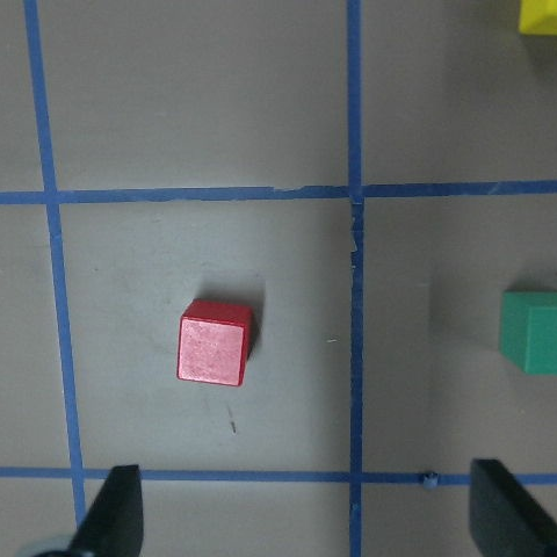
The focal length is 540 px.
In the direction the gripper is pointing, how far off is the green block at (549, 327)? 21.6 centimetres
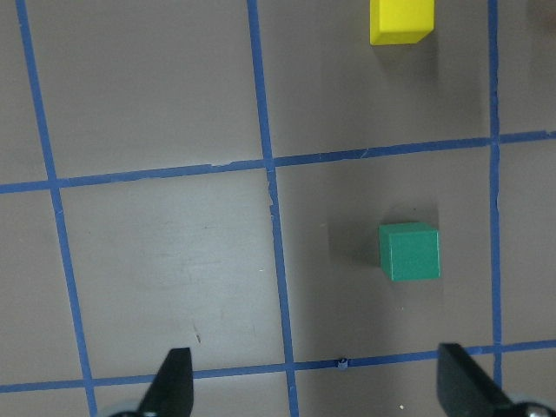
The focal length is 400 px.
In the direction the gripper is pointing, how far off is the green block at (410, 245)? 23.8 centimetres
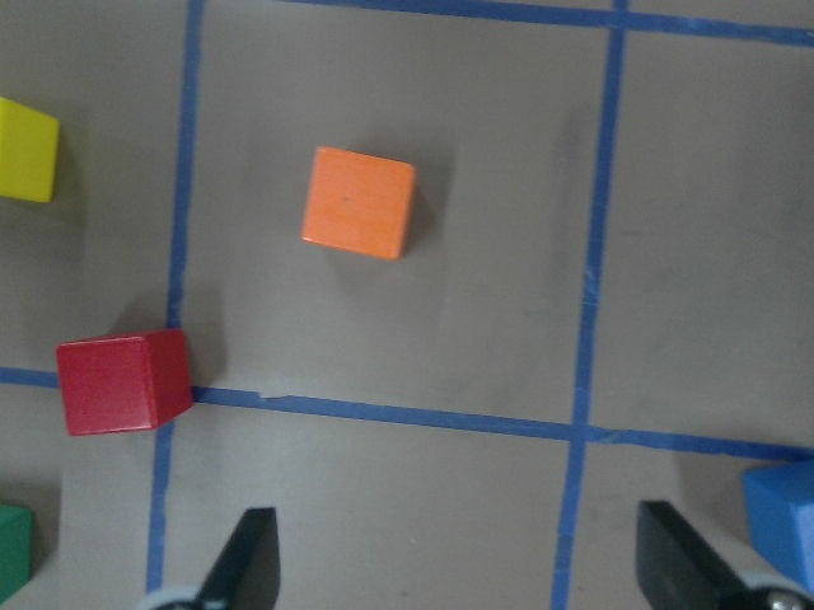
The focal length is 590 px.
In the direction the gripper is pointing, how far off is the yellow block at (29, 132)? 16.5 centimetres
